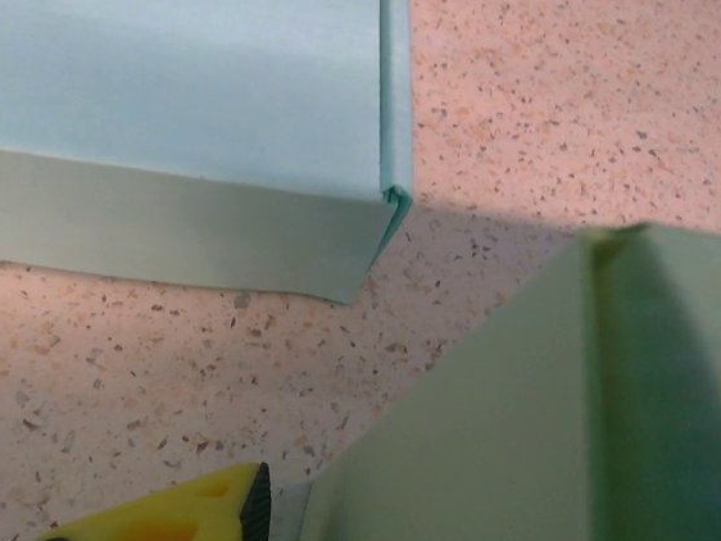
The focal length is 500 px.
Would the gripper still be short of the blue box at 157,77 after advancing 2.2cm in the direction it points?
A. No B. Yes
B
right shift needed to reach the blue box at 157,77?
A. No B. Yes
A
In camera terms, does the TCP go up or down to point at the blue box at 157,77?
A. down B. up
B
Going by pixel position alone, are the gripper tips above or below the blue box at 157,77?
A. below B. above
A
